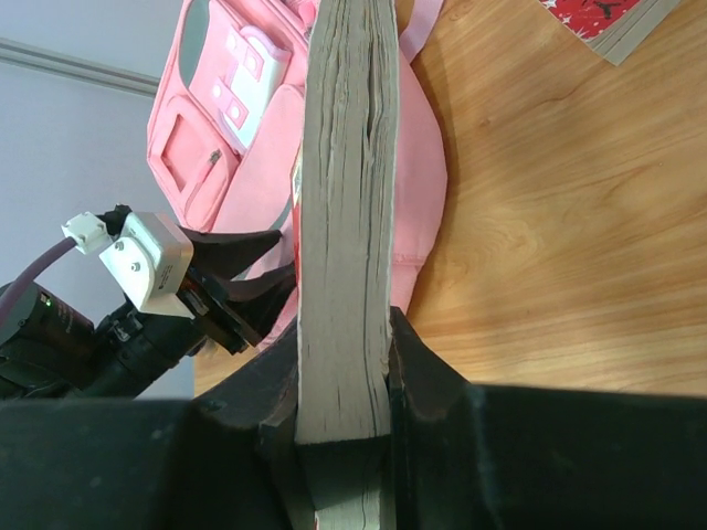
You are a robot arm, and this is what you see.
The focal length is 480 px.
From where the picture was taken, point (428, 305) is about 37.0 centimeters away.
Looking through the camera, point (682, 295) is about 22.8 centimeters away.
The camera is separated from point (527, 268) by 29.9 centimeters.
The distance from the camera to point (13, 97) exceeds that to point (643, 64) by 58.2 centimeters.
